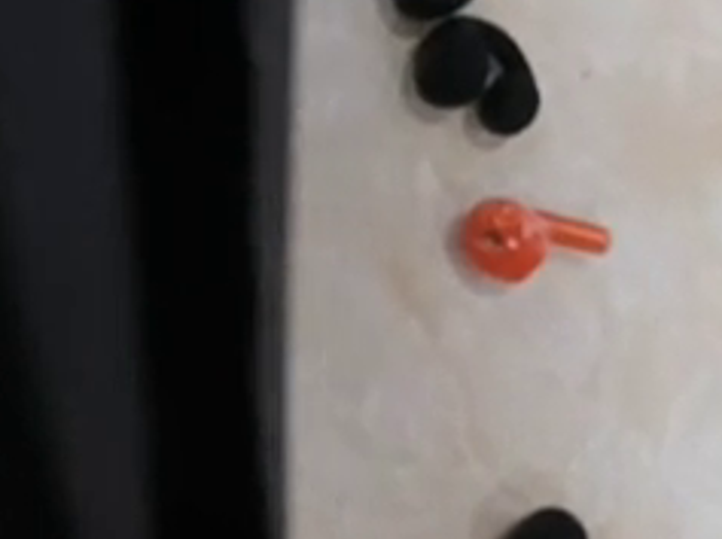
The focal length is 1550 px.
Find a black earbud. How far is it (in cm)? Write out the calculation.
Position in the image: (470, 62)
Endpoints: (418, 45), (537, 98)
Size in pixels = √((537 - 418)² + (98 - 45)²) = 130 px
Physical size ≈ 2.7 cm
Distance = focal length × physical size / size in pixels = 1550 × 2.7 / 130 = 32.2 cm
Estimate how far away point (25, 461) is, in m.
0.07
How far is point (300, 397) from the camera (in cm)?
28.1
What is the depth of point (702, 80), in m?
0.34
